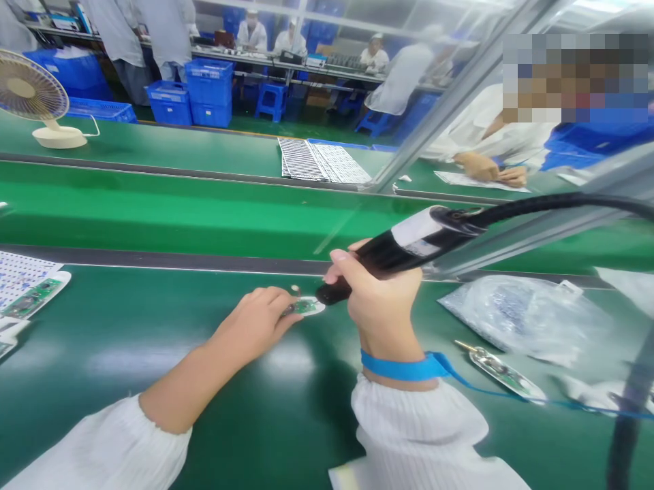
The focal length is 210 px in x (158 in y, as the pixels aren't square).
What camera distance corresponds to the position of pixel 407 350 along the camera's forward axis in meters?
0.219

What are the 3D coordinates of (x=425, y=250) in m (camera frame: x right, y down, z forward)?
(0.064, 0.005, 0.170)

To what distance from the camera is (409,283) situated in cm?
22.6

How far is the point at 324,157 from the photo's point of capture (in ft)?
2.463

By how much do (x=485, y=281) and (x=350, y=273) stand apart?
33.5 centimetres

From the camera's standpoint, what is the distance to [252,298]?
28.1 centimetres

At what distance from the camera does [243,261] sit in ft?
1.133

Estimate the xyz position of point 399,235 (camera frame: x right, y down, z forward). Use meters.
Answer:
(0.050, -0.009, 0.177)

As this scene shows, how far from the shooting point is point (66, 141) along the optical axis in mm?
395

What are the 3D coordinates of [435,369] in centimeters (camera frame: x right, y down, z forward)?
(9.0, 14.5, 22.1)

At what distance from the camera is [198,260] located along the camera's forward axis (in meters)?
0.320

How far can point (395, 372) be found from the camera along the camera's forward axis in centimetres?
21.8

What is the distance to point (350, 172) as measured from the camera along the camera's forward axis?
717mm
